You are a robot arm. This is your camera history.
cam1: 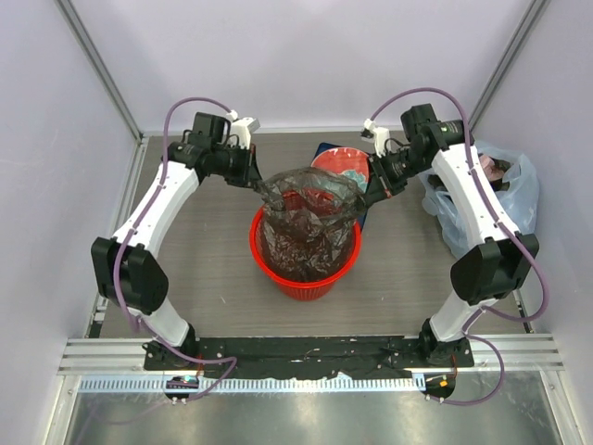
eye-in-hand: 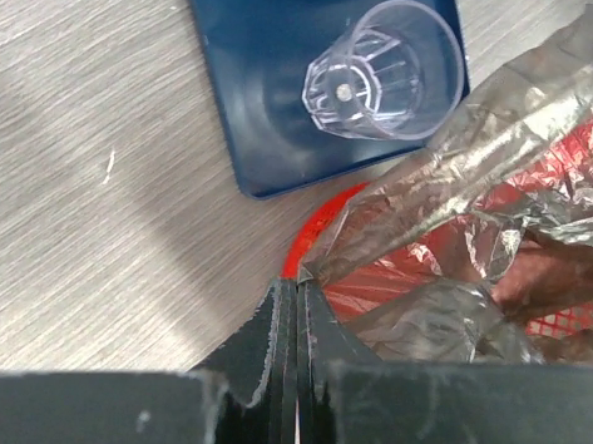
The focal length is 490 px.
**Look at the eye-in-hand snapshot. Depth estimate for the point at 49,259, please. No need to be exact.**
~311mm.

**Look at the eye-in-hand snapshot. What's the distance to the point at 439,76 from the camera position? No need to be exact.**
~335mm.

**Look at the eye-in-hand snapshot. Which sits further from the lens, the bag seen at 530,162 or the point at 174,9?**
The point at 174,9.

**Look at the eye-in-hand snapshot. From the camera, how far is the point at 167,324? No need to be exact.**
~345mm.

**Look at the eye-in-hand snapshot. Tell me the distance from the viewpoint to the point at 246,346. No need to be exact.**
~90mm.

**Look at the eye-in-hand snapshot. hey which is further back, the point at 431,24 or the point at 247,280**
The point at 247,280.

